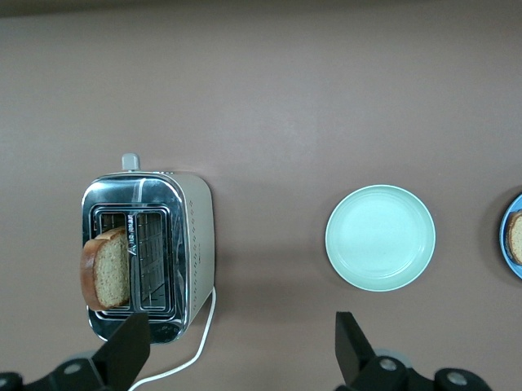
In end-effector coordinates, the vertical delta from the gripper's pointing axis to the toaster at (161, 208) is 2.6 centimetres up.
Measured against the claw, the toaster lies left.
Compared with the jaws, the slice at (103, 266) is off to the left.
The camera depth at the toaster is 43.4 centimetres.
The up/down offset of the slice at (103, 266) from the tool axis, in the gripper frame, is 5.0 centimetres down.
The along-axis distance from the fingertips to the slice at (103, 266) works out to 24.8 centimetres.
